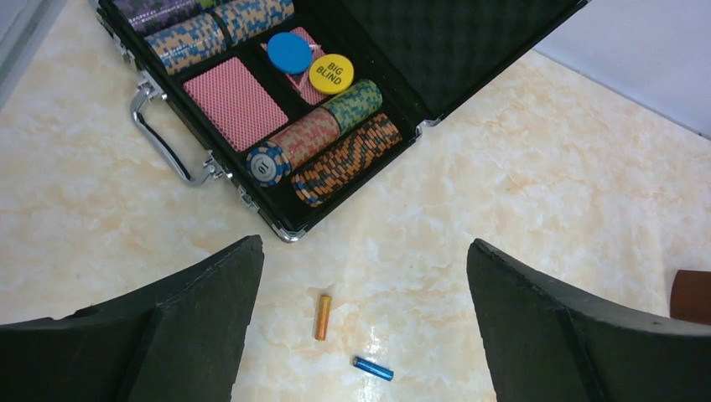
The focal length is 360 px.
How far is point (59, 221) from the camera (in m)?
0.310
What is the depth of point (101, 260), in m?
0.314
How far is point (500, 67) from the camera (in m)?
0.369
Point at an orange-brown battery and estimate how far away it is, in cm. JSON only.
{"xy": [324, 306], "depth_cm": 36.6}
